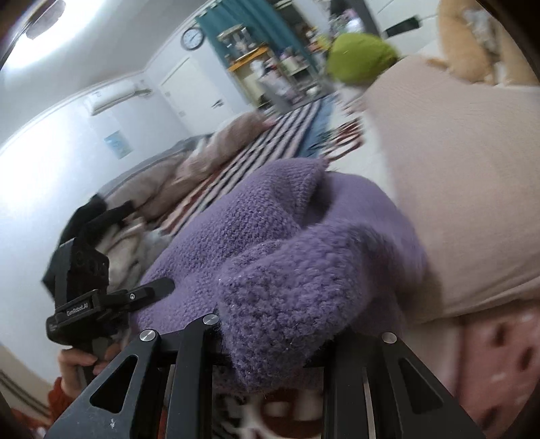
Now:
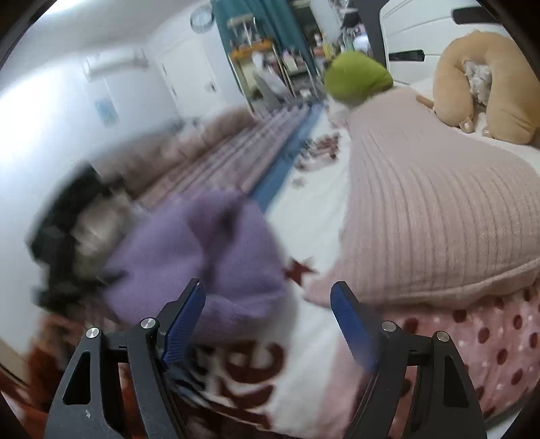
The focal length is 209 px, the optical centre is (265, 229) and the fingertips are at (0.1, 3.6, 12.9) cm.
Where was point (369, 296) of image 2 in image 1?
[458, 307]
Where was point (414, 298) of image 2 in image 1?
[507, 297]
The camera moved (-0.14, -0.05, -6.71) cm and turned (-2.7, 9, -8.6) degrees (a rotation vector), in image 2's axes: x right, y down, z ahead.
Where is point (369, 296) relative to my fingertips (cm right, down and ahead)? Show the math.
In image 1: (458, 307)
Lens distortion: too large to triangulate
Estimated depth ≈ 17.2 cm
Right of the camera ≈ 9.8 cm
Down from the camera ≈ 6.4 cm
From the fingertips = (right, down, depth) - fingertips = (9.8, 6.4, 17.2) - (0.1, 3.6, 12.9) = (9.7, 2.8, 4.3) cm
Between the fingers? no
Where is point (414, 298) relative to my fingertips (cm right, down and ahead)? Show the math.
In image 1: (507, 297)
Lens distortion: too large to triangulate
Estimated depth ≈ 14.4 cm
Right of the camera ≈ 13.5 cm
Down from the camera ≈ 6.2 cm
From the fingertips = (right, down, depth) - fingertips = (13.5, 6.2, 14.4) - (0.1, 3.6, 12.9) = (13.4, 2.6, 1.5) cm
Between the fingers? no
